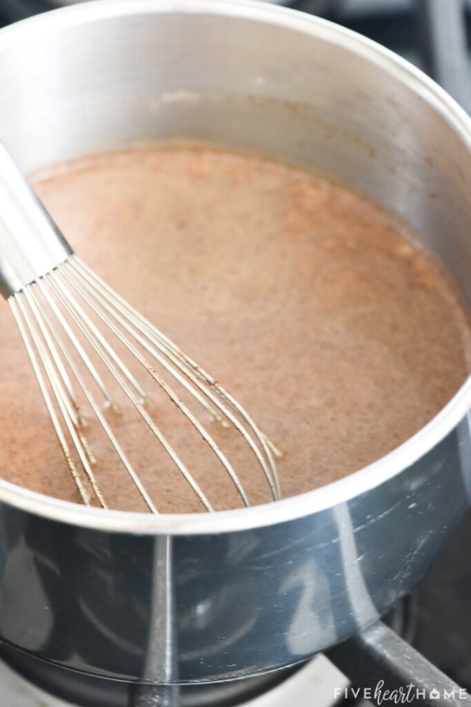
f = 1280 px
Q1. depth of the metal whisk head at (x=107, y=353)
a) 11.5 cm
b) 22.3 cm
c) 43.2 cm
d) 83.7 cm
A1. c

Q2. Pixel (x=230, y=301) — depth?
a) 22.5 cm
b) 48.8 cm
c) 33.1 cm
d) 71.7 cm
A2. b

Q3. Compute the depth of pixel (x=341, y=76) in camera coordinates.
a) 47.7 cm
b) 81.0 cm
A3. a

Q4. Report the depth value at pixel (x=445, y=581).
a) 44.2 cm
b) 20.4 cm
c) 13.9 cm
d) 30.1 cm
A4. a

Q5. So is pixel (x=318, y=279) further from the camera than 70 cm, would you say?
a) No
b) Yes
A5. a

